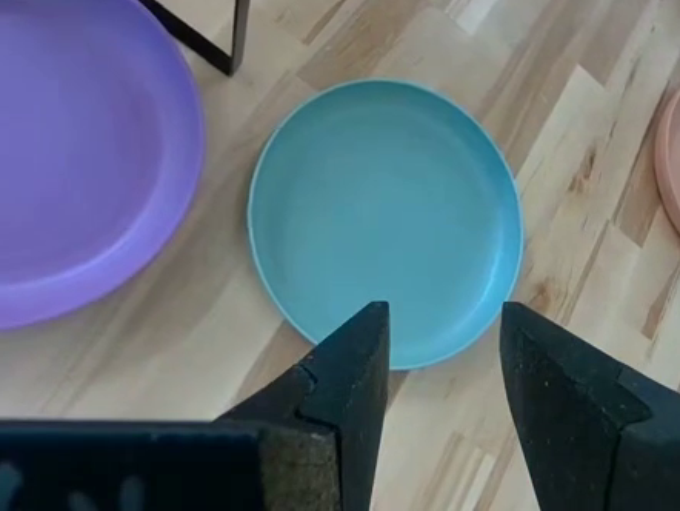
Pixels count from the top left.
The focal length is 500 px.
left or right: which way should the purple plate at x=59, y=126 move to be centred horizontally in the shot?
Right.
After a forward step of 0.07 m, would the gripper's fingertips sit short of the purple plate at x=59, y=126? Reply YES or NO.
YES.
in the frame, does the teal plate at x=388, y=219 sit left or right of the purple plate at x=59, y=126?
Right.
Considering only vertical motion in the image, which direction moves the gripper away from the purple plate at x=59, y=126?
Down.
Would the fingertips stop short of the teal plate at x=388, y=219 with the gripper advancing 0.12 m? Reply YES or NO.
YES.
